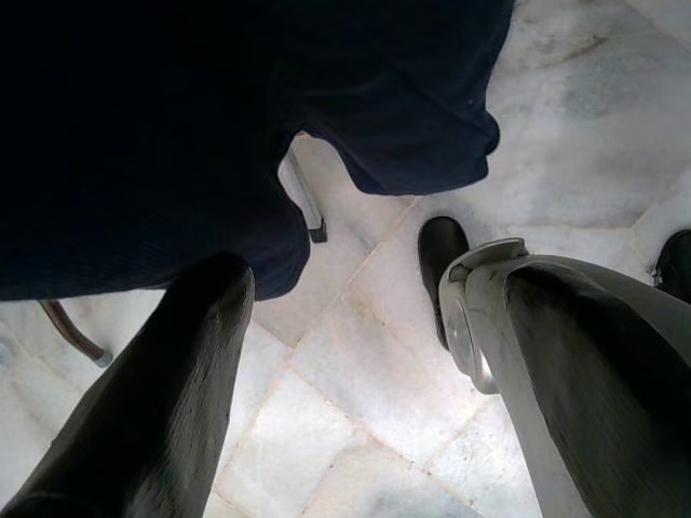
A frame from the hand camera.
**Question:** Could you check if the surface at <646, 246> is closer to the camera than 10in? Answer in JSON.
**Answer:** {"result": false}

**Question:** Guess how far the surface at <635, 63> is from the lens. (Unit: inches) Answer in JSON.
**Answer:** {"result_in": 21.5}

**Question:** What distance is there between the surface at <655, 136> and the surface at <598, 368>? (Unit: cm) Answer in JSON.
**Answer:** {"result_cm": 61.9}

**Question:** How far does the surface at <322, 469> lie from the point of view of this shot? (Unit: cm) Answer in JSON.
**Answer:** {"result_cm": 65.7}

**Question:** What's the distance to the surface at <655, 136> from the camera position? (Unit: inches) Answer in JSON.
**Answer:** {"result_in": 21.6}

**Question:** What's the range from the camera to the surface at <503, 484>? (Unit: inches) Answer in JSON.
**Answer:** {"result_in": 24.4}

